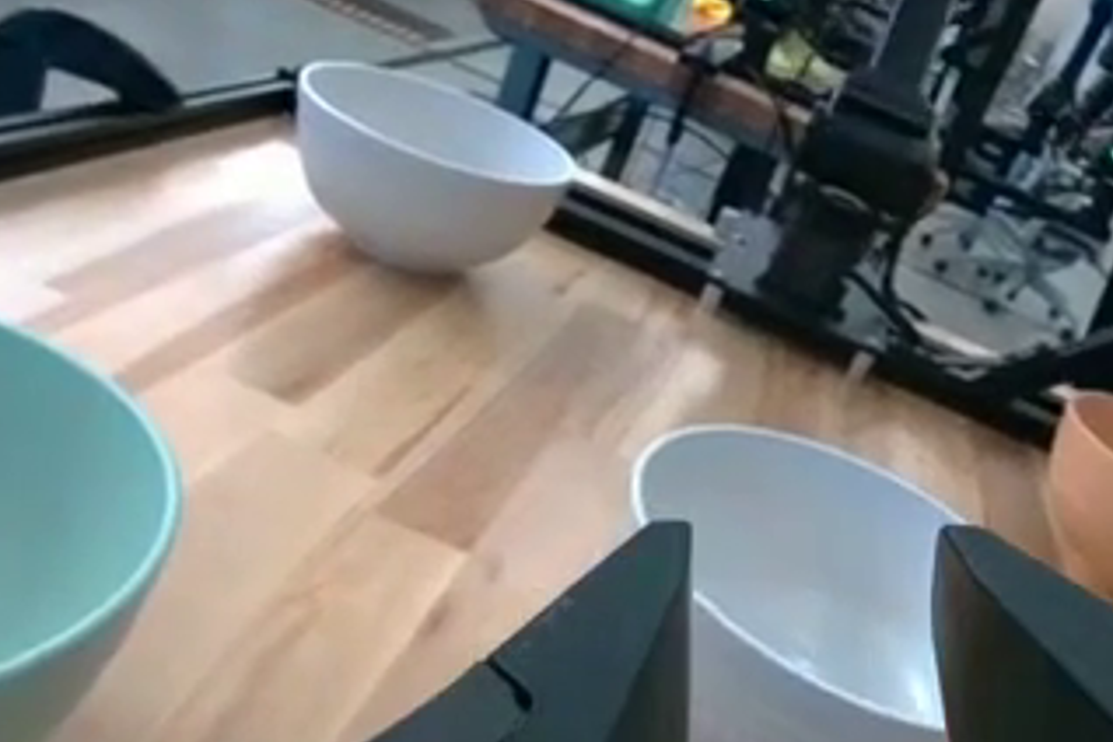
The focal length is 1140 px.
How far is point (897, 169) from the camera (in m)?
0.722
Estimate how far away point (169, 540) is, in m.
0.233
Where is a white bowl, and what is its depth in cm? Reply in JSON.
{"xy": [435, 176], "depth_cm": 55.2}
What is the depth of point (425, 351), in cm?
53.2
